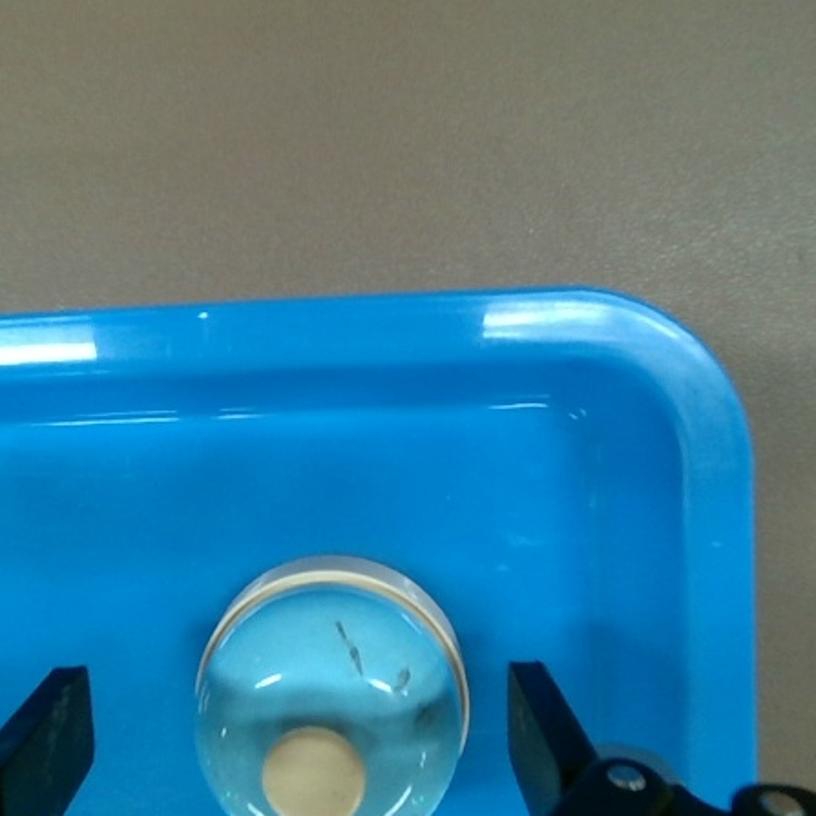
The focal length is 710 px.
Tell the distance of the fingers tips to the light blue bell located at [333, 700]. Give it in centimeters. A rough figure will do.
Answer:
3
